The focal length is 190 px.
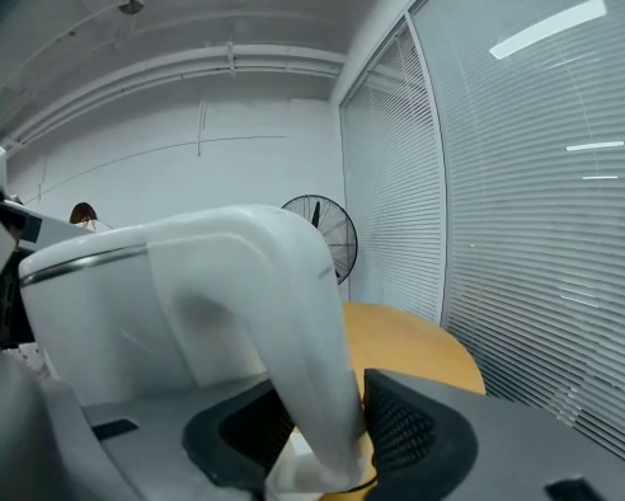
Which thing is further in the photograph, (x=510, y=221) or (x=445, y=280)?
(x=445, y=280)

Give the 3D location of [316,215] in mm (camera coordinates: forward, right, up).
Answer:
(1465, 31, 267)

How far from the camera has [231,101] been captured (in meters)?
1.699

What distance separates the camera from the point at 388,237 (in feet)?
3.767

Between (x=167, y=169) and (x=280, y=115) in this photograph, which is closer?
(x=167, y=169)

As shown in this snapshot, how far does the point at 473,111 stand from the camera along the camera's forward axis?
1.634 ft

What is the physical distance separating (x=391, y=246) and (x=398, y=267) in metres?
0.141

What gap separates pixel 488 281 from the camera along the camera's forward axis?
20.20 inches

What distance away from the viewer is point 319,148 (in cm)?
186.8

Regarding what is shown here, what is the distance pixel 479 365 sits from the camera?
0.503m

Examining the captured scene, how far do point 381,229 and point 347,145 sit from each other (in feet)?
3.074

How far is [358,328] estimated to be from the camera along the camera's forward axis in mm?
710

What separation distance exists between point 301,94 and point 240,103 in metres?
0.650

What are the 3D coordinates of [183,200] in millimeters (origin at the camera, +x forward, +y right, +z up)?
(1665, -1221, 486)

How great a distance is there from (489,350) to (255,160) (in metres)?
2.159

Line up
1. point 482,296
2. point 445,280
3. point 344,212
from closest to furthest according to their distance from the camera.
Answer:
point 482,296
point 445,280
point 344,212

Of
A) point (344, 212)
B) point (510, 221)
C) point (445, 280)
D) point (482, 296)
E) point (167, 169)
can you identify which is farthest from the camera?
point (167, 169)

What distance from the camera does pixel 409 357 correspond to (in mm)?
477

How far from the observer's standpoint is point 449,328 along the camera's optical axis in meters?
0.676

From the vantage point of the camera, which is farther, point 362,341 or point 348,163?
point 348,163

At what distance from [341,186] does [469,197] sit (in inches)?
53.51

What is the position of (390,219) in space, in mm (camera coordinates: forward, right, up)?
(1110, 472, 196)

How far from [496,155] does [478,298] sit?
520 mm
